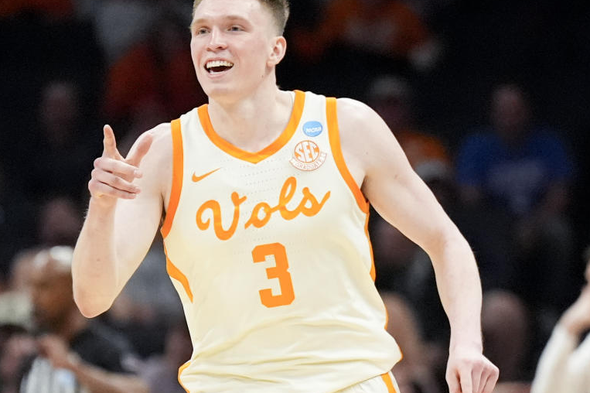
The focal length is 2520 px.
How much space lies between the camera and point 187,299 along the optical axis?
784cm

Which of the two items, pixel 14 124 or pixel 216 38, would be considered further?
pixel 14 124

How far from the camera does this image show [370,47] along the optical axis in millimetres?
22261

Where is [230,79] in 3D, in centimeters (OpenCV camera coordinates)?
(-20, -36, 781)

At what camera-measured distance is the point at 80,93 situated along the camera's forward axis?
22.1 m

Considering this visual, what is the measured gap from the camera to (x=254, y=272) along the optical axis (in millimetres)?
7524

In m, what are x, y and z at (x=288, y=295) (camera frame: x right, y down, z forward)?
(-0.02, 0.30, 7.51)

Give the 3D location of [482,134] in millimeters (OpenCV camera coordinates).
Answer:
(1539, -512, 20695)

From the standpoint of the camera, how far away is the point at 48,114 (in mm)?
21415

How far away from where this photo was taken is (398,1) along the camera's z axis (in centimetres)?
2248

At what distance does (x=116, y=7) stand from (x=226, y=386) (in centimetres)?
1541

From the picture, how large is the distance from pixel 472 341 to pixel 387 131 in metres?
0.91

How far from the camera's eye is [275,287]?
24.6 ft

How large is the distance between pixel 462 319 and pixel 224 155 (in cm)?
92

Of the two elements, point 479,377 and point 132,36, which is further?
point 132,36

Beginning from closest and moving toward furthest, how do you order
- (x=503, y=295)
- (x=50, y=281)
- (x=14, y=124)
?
(x=50, y=281), (x=503, y=295), (x=14, y=124)

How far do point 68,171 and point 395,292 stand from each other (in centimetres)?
470

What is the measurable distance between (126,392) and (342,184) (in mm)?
4656

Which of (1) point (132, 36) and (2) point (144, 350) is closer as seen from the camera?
(2) point (144, 350)

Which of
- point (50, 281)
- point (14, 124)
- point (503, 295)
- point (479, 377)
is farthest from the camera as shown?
point (14, 124)

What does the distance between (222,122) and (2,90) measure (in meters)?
14.1

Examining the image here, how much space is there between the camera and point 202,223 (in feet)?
25.0

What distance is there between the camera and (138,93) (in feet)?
71.9
